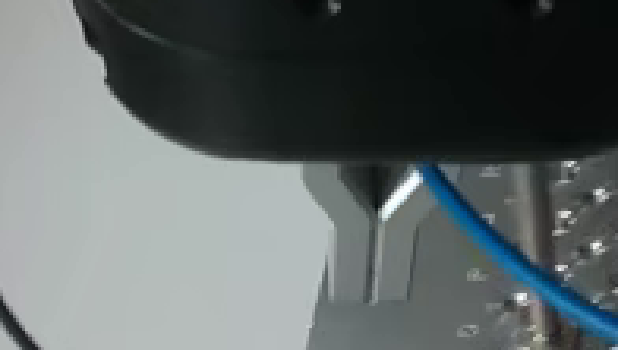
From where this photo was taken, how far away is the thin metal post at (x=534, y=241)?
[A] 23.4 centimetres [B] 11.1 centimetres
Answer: [A] 23.4 centimetres
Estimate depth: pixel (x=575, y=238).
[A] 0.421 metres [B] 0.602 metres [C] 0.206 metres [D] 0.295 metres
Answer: [D] 0.295 metres
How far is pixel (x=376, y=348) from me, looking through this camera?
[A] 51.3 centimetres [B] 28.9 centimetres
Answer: [B] 28.9 centimetres
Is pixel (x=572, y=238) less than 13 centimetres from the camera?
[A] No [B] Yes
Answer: [A] No
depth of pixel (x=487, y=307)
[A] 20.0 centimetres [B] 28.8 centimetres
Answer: [B] 28.8 centimetres
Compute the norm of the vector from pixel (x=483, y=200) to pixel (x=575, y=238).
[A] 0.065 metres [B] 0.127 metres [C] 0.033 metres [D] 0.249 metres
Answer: [C] 0.033 metres
